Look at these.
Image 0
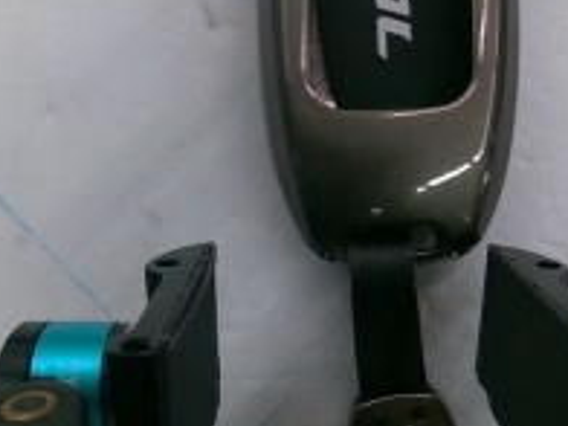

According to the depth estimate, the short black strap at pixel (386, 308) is 0.103 metres from the camera.
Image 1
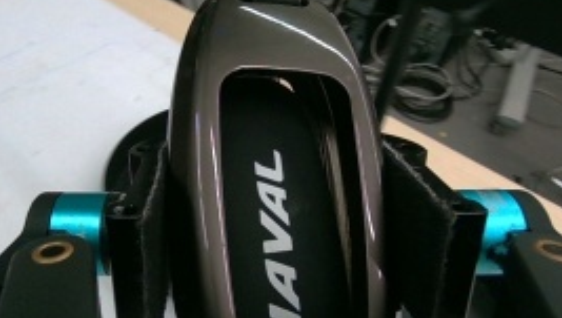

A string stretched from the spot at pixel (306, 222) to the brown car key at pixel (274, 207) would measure 0.007 metres.
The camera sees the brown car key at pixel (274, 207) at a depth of 0.081 metres.
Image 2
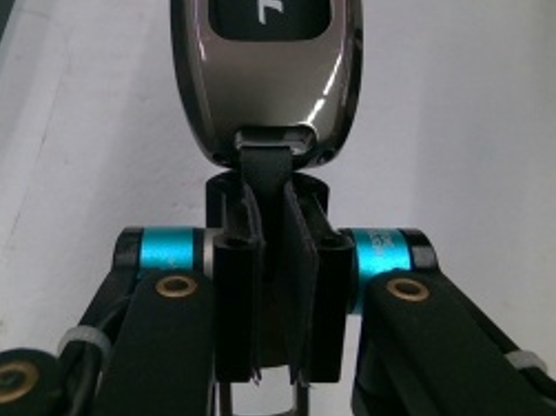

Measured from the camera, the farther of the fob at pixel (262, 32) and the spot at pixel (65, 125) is the spot at pixel (65, 125).
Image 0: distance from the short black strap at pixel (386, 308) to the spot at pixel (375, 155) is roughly 0.025 metres
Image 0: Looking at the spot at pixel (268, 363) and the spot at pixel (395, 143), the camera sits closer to the spot at pixel (395, 143).
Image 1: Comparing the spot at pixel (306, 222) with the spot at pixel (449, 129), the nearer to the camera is the spot at pixel (306, 222).
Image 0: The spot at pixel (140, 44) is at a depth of 0.125 metres.
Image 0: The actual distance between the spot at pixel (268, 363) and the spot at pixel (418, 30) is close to 0.065 metres.
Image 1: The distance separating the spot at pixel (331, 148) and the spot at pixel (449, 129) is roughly 1.553 metres.
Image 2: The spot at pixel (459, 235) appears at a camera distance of 0.230 metres.
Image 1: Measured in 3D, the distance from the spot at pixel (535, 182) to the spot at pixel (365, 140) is 1.480 metres.
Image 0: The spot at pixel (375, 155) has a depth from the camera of 0.099 metres.
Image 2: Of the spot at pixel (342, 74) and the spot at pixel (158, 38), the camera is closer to the spot at pixel (342, 74).
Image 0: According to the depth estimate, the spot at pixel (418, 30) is 0.101 metres from the camera.
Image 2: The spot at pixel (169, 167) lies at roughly 0.222 metres from the camera.
